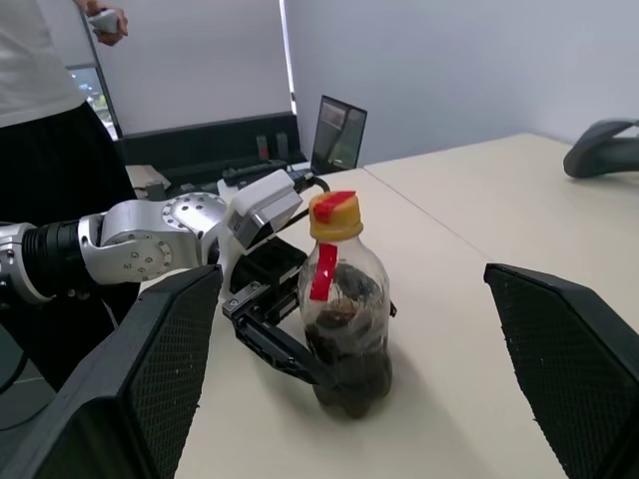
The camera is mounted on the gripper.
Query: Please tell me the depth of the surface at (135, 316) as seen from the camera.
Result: 6.9 centimeters
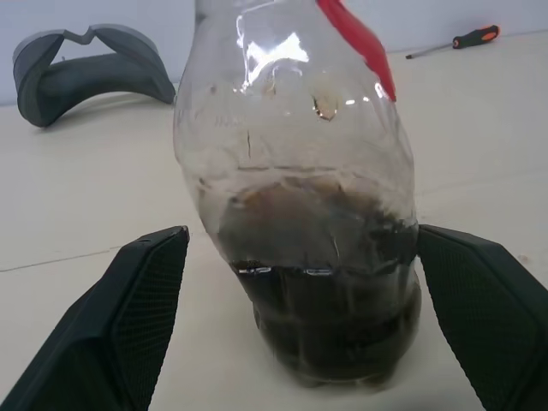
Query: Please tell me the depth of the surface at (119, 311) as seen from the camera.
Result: 6.2 centimeters
